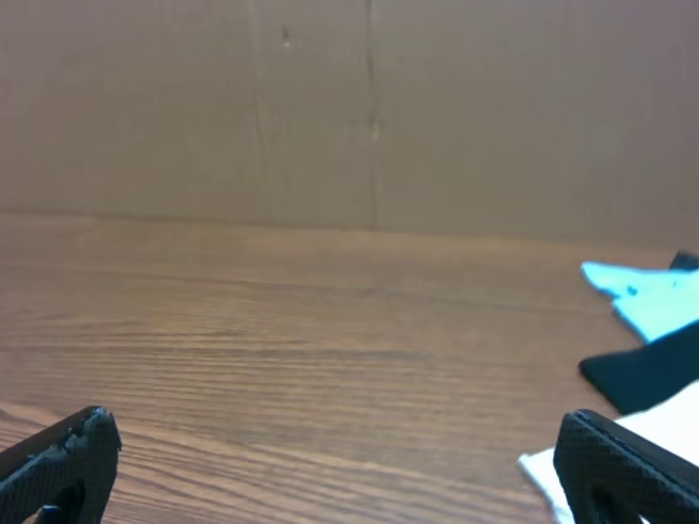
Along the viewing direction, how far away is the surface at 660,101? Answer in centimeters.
50.9 cm
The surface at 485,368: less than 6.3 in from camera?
No
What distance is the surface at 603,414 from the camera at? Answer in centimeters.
33.7 cm
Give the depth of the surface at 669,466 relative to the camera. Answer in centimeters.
6.9 cm
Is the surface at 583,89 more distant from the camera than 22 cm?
Yes
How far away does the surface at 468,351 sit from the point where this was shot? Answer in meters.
0.403 m
